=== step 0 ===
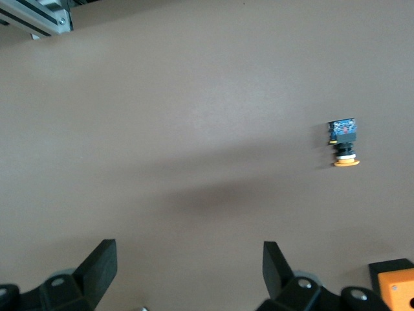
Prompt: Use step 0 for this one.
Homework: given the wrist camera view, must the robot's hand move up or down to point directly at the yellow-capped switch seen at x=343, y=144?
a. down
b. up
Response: b

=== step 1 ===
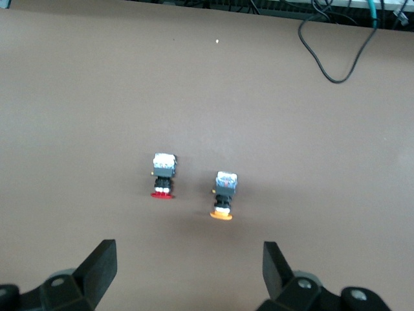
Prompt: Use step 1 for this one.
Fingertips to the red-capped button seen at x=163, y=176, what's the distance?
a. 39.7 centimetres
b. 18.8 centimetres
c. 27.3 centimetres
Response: c

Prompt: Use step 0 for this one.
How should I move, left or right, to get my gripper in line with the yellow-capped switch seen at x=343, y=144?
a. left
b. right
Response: b

